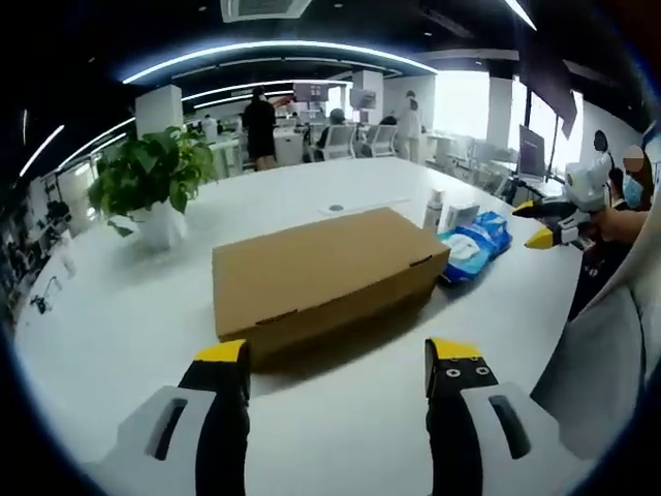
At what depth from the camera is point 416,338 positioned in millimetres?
257

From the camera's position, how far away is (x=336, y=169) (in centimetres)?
95.4

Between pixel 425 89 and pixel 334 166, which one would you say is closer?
pixel 334 166

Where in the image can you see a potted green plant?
[153, 176]

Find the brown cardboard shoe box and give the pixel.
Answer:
(325, 272)

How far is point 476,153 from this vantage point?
3.571m

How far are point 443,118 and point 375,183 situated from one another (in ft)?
16.899

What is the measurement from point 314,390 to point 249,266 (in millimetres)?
163

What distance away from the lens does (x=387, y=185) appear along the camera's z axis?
0.773 m

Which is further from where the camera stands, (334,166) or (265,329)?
(334,166)

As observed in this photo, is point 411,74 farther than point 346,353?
Yes

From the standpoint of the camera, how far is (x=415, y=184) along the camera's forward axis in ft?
2.618

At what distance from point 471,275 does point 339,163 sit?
36.19 inches

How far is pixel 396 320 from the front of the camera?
0.935ft

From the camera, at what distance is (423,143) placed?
3.961 metres

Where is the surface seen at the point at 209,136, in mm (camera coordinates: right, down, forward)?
(-3042, -2568, 4011)

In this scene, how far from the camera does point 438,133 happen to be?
442.6 centimetres

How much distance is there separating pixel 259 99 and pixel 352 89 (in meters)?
1.671

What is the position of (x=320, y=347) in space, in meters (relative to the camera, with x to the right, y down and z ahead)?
(-0.022, 0.127, 0.251)
